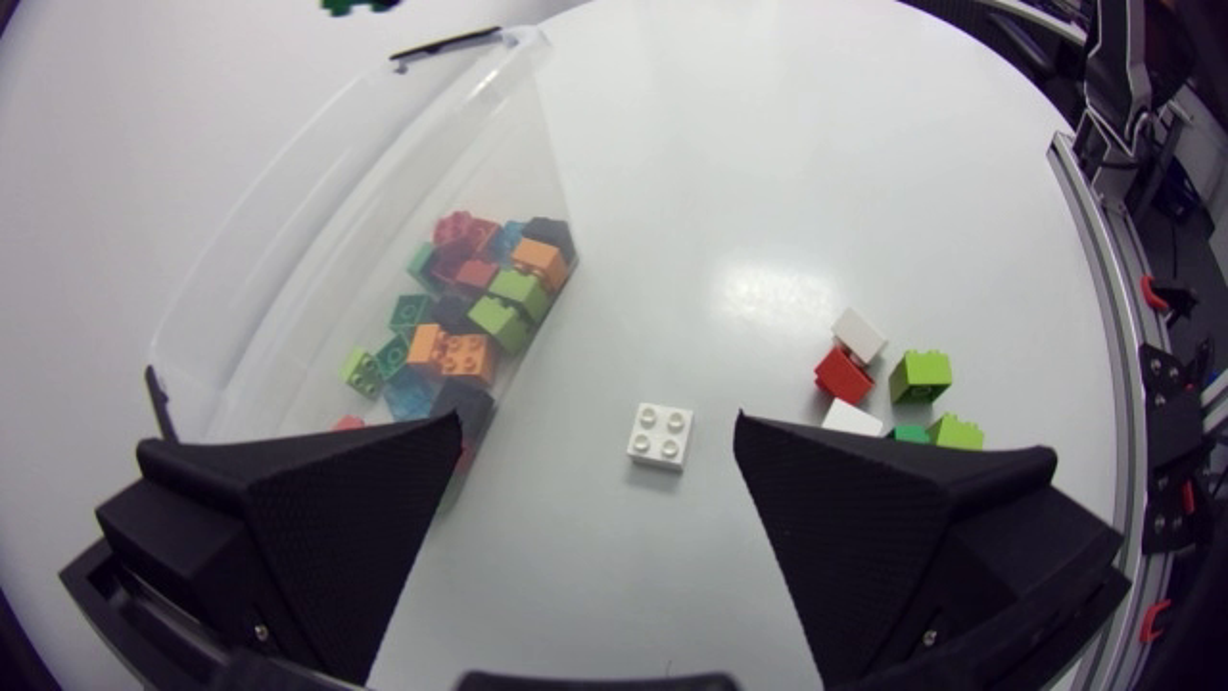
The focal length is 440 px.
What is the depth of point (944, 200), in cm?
27.8
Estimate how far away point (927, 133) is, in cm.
32.2
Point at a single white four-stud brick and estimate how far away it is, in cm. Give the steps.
Position in the image: (661, 432)
Endpoints: (632, 430), (687, 441)
Apparent size = √((687 - 632)² + (441 - 430)²) = 56 px
True size ≈ 3.1 cm
Depth = focal length × true size / apparent size = 440 × 3.1 / 56 = 24.4 cm
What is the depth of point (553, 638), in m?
0.197
